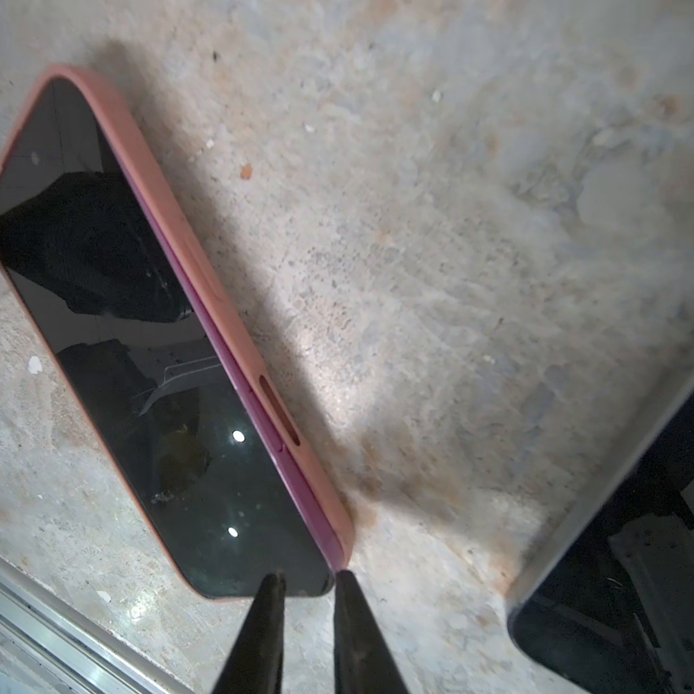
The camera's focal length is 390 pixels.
the salmon-pink phone case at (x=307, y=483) forward offset from the jaw tips along the approach axis: 0.02 metres
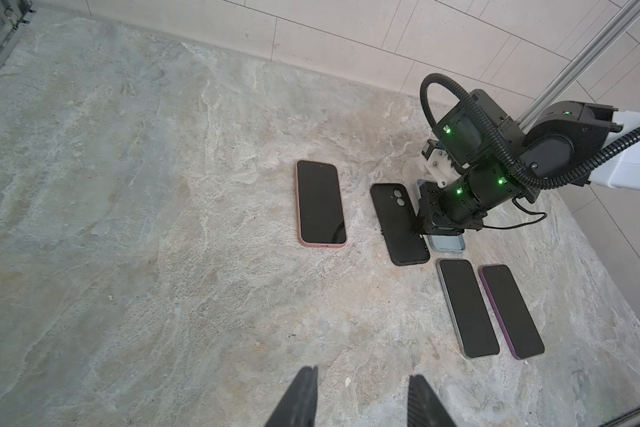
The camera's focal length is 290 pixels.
the salmon-pink phone case at (x=307, y=244) forward offset from the jaw tips along the approach axis: 0.30 metres
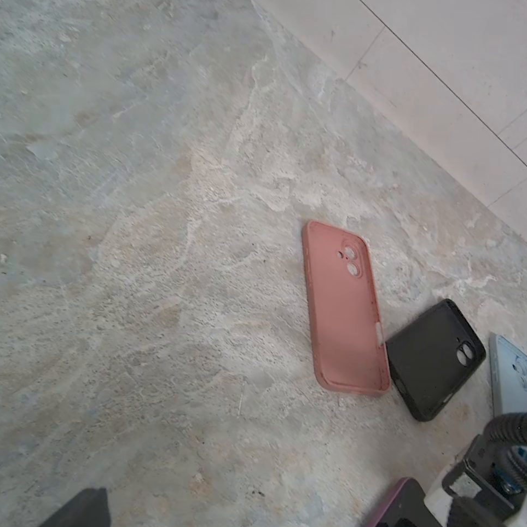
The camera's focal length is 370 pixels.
the pink phone case at (x=349, y=349) forward offset from the jaw tips along the approach axis: 0.20 metres
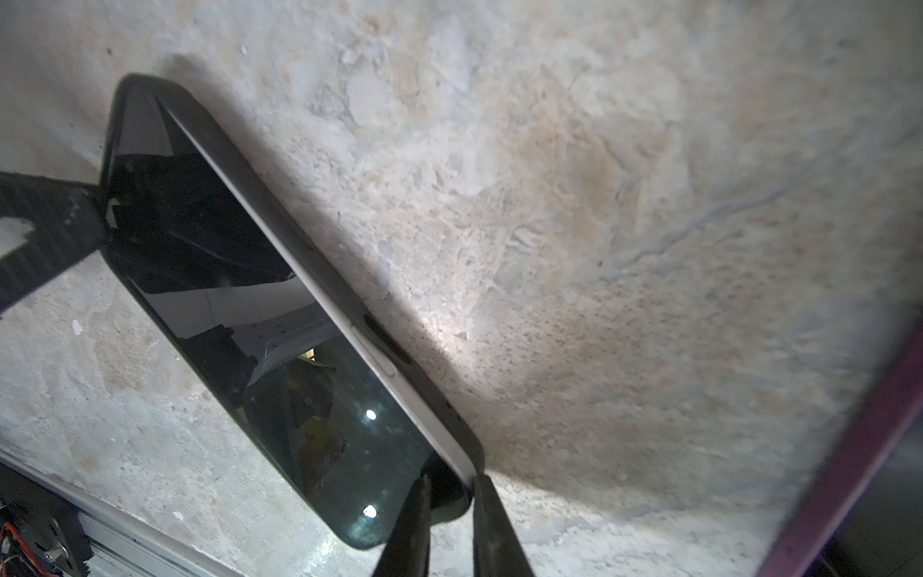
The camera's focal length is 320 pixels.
the phone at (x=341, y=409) forward offset from the jaw tips along the approach axis: 0.02 metres
